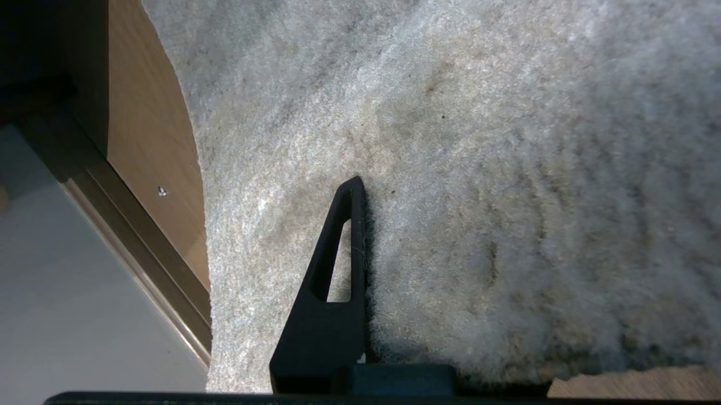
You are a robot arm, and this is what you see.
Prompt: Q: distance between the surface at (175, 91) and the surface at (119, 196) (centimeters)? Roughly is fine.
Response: Close to 34 cm.

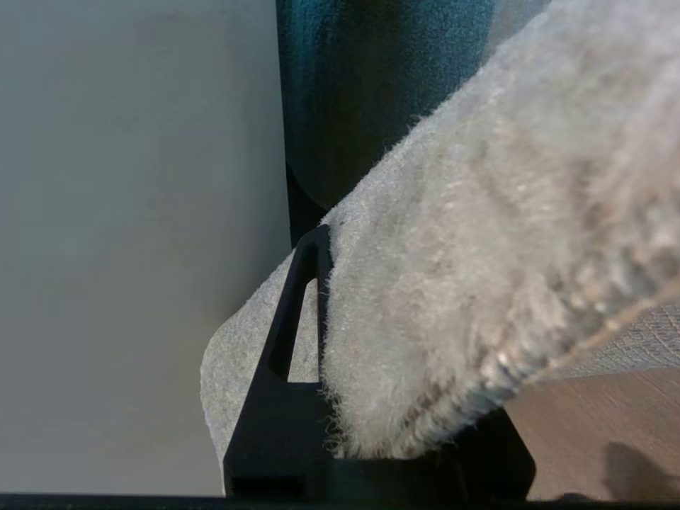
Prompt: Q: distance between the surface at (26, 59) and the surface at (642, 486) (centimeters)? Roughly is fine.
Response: Close to 40 cm.

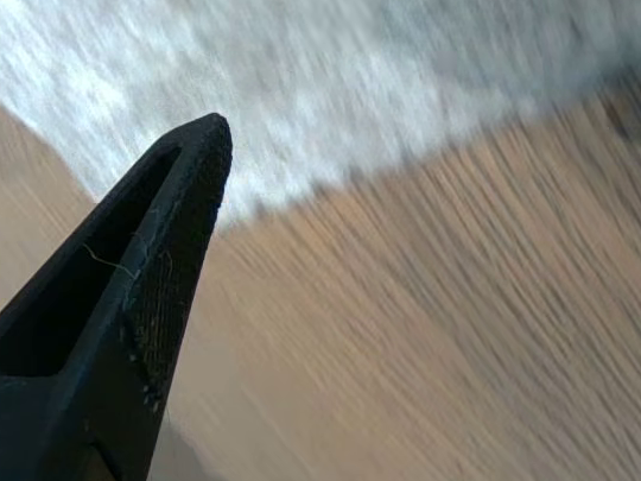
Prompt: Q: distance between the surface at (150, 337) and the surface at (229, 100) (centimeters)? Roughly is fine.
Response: Close to 12 cm.

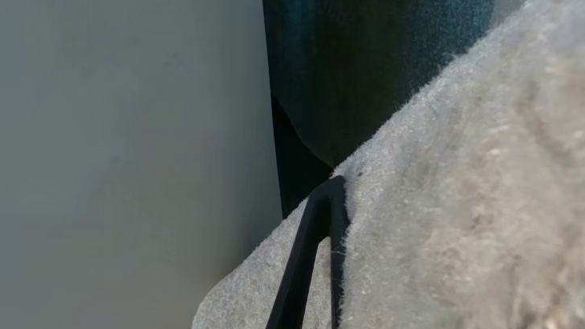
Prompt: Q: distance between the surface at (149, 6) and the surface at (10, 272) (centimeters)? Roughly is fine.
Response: Close to 11 cm.

